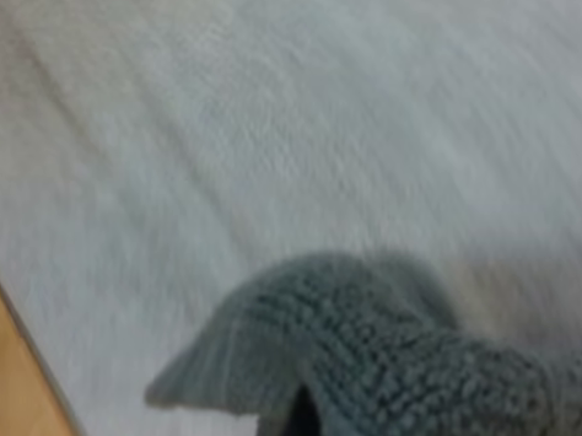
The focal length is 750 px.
**From the camera, how far is the surface at <50, 43>? In centimetres, please.**
49 centimeters

**Estimate the distance from the camera to the surface at <472, 181>. In centimetres, please.**
36 centimeters

**Give the depth of the surface at <97, 365> relative to the camera. In centimetres, please.**
43 centimeters

**Camera distance of the surface at <450, 50>? In centimetres, please.**
38 centimeters

**The surface at <273, 25>: more than 20 centimeters from the lens or not? Return a boolean.**
True

